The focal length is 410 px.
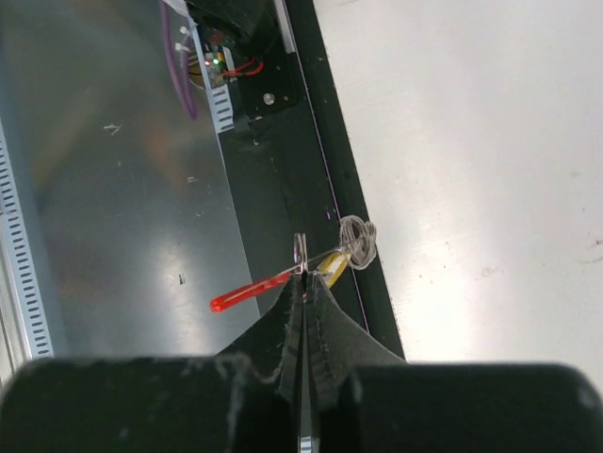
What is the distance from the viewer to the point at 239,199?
52.4 cm

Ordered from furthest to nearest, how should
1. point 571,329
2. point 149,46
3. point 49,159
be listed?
point 49,159
point 149,46
point 571,329

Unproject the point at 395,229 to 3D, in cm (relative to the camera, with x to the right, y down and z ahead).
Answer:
(11.1, 0.4, 47.9)

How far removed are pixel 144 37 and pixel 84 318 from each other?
0.40 metres

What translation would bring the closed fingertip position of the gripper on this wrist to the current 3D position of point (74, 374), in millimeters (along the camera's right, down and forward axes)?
(-20, -7, -116)

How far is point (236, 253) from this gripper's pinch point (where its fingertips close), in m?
0.39

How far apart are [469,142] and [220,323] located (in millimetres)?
379

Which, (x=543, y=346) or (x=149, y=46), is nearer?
(x=543, y=346)

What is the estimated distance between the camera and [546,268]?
44.1 cm

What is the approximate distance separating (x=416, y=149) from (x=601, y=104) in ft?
0.64

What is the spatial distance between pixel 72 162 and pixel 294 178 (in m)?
0.33

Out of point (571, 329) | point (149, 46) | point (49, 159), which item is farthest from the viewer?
point (49, 159)

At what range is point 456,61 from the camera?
46.0 centimetres

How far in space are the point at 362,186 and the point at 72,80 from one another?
1.451 feet

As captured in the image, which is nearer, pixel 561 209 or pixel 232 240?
pixel 561 209

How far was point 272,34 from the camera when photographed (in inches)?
19.45

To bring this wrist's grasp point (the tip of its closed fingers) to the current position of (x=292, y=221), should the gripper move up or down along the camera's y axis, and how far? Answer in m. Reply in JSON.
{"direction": "up", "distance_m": 0.025}

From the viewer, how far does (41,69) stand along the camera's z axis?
23.45 inches

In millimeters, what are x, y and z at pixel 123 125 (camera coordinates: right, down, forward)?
(-245, -140, 565)

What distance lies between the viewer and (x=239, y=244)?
525 mm

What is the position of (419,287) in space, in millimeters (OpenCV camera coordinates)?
(139, 71, 474)

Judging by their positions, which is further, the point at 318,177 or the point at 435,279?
the point at 318,177

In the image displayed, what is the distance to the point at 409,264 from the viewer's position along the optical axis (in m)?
0.48

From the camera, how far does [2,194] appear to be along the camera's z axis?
0.62 meters

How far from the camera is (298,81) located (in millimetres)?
504

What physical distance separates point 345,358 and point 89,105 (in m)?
0.62

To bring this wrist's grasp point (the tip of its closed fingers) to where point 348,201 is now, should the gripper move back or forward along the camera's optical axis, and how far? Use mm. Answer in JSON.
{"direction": "forward", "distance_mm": 345}
